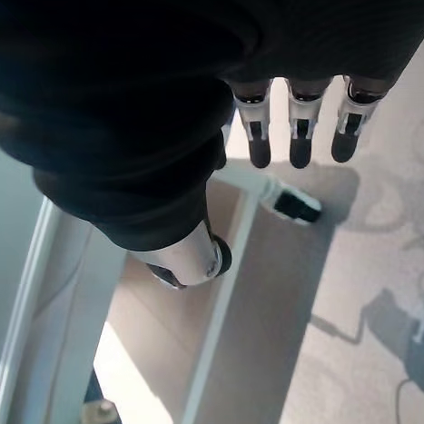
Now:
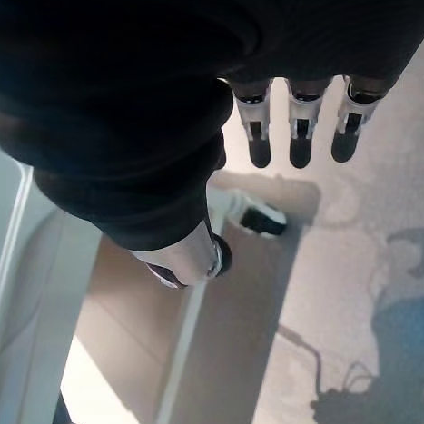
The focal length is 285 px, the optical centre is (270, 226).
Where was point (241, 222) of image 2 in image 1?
[275, 207]
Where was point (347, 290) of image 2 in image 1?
[388, 281]
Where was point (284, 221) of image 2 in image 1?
[319, 207]
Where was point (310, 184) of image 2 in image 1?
[347, 170]
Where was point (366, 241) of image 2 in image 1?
[411, 227]
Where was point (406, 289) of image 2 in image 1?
out of view
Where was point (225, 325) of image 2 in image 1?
[255, 315]
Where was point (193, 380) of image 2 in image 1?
[222, 370]
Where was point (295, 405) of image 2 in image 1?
[329, 400]
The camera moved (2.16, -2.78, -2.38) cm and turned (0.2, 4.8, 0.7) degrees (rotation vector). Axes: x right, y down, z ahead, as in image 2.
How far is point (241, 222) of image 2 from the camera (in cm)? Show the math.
Same point in image 1: (275, 207)
Lens distortion: small
With the camera's turn undone = (275, 207) rotated by (-0.2, -4.8, -0.7) degrees = (251, 208)
Parallax in y = 208 − 222 = -14 px
Pixels from centre = 208 − 226 = -18 px
Depth = (focal length × move down − pixels from centre × move ahead) / parallax = (285 × (-2.78) − (-18) × (-2.38)) / (-14) = (-792.3 − 42.84) / (-14) = -835.14 / (-14) = 59.7 cm
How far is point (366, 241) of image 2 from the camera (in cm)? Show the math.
Same point in image 1: (411, 227)
Lens distortion: small
With the camera's turn undone = (411, 227) rotated by (-0.2, -4.8, -0.7) degrees = (382, 226)
Parallax in x = 382 − 366 = 16 px
Pixels from centre = 382 − 270 = 112 px
Depth = (focal length × move right − pixels from centre × move ahead) / parallax = (285 × 2.16 − 112 × (-2.38)) / 16 = (615.6 − (-266.56)) / 16 = 882.16 / 16 = 55.1 cm
